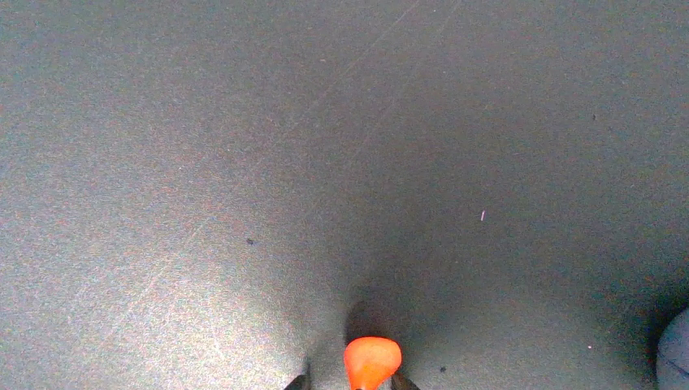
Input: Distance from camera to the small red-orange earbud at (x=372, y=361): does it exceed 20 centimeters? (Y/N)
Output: N.
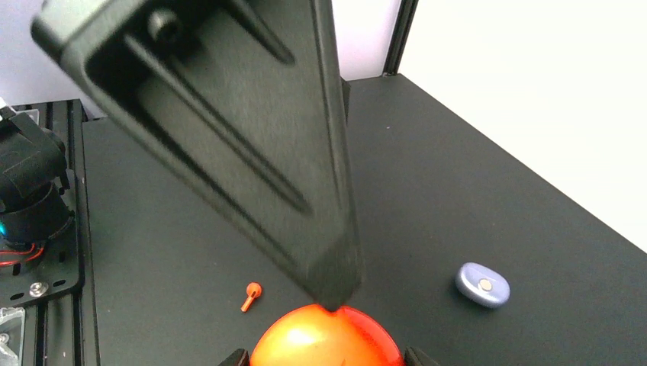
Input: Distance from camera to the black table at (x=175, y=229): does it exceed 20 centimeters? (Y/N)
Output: Y.
